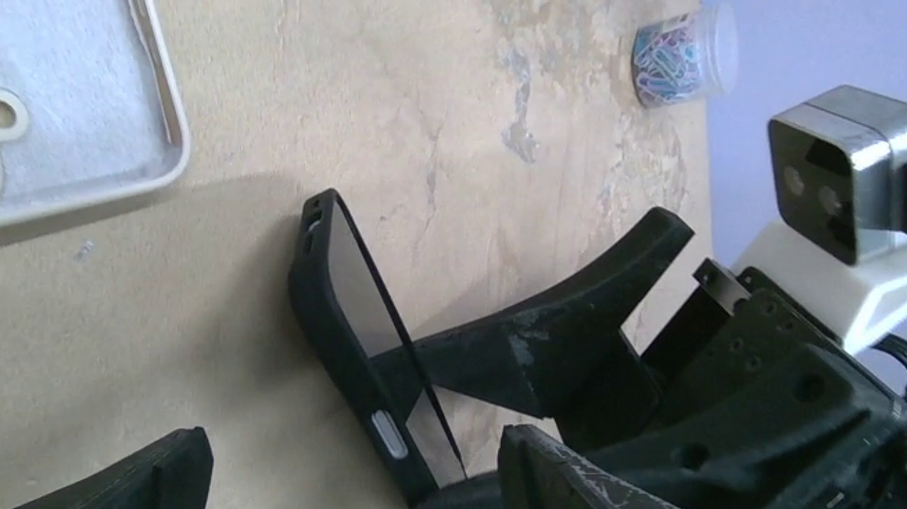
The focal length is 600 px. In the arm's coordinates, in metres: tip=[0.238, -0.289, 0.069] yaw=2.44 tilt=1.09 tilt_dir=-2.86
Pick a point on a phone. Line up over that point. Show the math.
Phone: at (346, 319)
Going straight down, the gripper lands at: (223, 416)
Gap right in the picture ≈ 0.016 m
Gap up in the picture ≈ 0.031 m
Picture right, in the arm's axes = (cos(yaw), sin(yaw)) = (cos(2.44), sin(2.44)) = (-0.764, 0.645)
Picture up, in the arm's axes = (-sin(yaw), cos(yaw)) = (-0.645, -0.764)
Move = gap right × picture right + gap up × picture up = 0.016 × (-0.764, 0.645) + 0.031 × (-0.645, -0.764) = (-0.032, -0.013) m
New position = tip + move = (0.238, -0.289) + (-0.032, -0.013) = (0.206, -0.302) m
Length of the move = √((-0.032)² + (-0.013)²) = 0.035 m
Lined up already (within 0.02 m)? 0.035 ≥ 0.02, so no
